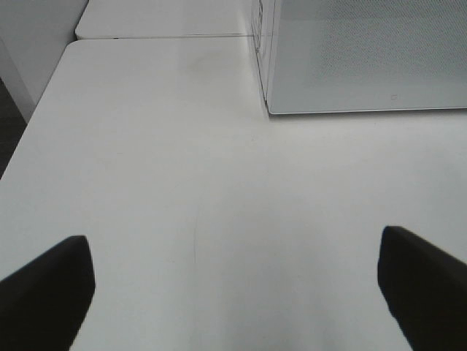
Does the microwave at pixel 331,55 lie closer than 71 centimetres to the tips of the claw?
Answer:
Yep
